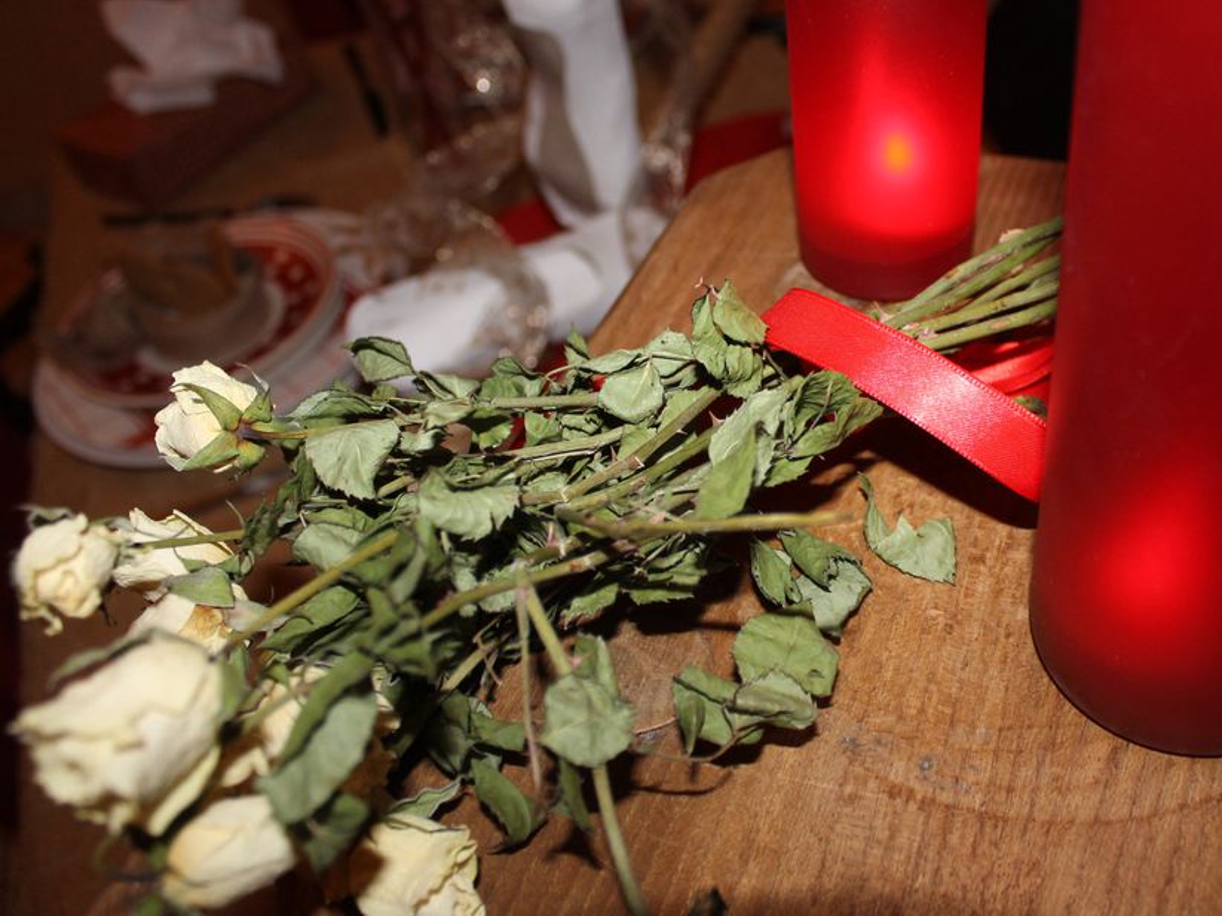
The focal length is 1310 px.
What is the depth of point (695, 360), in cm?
42.5
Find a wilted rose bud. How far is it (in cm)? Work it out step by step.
Location: (129, 735)
Edges: (48, 792), (220, 673)
Apparent size = sqrt((220 - 48)**2 + (792 - 673)**2) = 209 px
True size ~ 4.6 cm
Distance = focal length * true size / apparent size = 1310 * 4.6 / 209 = 28.8 cm
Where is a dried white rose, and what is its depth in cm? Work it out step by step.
Location: (192, 619)
Edges: (132, 622), (241, 613)
Apparent size = sqrt((241 - 132)**2 + (622 - 613)**2) = 109 px
True size ~ 3.1 cm
Distance = focal length * true size / apparent size = 1310 * 3.1 / 109 = 37.3 cm
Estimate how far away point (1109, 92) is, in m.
0.282
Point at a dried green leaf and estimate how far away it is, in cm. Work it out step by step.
Location: (321, 757)
Edges: (276, 815), (371, 692)
Apparent size = sqrt((371 - 276)**2 + (815 - 692)**2) = 155 px
True size ~ 3.7 cm
Distance = focal length * true size / apparent size = 1310 * 3.7 / 155 = 31.3 cm
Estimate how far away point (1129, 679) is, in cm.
37.7
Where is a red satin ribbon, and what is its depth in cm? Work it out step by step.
Location: (930, 382)
Edges: (772, 306), (1046, 440)
Apparent size = sqrt((1046 - 772)**2 + (440 - 306)**2) = 305 px
True size ~ 9.9 cm
Distance = focal length * true size / apparent size = 1310 * 9.9 / 305 = 42.5 cm
